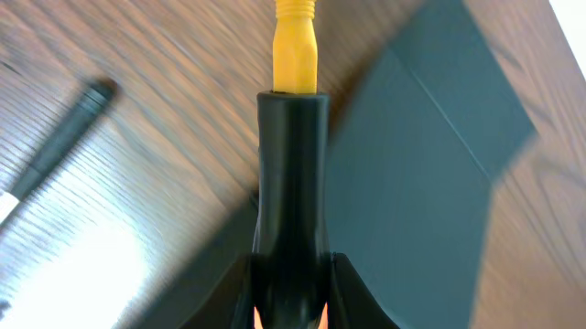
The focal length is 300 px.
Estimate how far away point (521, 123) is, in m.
0.304
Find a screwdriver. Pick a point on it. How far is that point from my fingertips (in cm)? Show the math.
Where the fingertips would meet: pixel (292, 270), depth: about 9.5 cm
Screwdriver: pixel (98, 92), depth: about 17.5 cm
Ahead = object depth - fingertip depth = 17.5 - 9.5 = 8.0 cm
Right of the fingertips: about -11.6 cm
Down from the fingertips: about -7.7 cm
Straight-line distance = sqrt(ahead^2 + right^2 + down^2) = sqrt(8.0^2 + (-11.6)^2 + (-7.7)^2) = 16.1 cm
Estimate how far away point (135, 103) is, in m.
0.191
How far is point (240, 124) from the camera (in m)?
0.214
